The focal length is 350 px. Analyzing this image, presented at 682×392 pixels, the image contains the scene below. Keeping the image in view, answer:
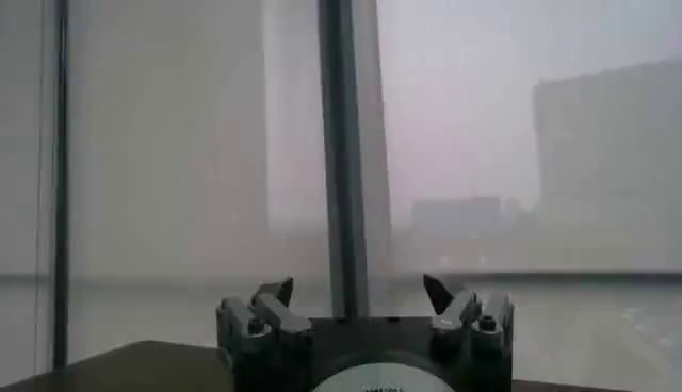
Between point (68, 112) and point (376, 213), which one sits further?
point (68, 112)

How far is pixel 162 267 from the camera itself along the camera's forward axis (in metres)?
1.101

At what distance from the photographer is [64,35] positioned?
131.1 cm

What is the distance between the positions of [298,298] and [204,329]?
0.327 m

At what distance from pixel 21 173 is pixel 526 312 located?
5.881 feet

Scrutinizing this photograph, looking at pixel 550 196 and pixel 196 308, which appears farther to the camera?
pixel 196 308

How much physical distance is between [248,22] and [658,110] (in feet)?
3.380

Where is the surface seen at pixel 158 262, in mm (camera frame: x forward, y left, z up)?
(1108, 595, -197)

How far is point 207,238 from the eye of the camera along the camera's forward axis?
3.453ft

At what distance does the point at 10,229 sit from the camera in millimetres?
1360

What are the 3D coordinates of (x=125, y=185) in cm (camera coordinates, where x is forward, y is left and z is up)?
(117.0, 74.2, 5.1)

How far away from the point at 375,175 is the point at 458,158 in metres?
0.208

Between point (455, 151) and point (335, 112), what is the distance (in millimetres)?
330

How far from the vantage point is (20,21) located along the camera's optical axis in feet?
4.424

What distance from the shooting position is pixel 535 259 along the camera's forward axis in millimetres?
759

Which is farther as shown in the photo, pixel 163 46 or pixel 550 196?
pixel 163 46

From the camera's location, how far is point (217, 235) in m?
1.040

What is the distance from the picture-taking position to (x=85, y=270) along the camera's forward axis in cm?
121.7

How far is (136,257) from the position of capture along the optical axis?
1.140 m

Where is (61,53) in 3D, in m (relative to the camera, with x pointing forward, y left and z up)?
(1.308, 1.076, 0.560)

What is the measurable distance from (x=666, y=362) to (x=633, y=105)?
50.3 centimetres
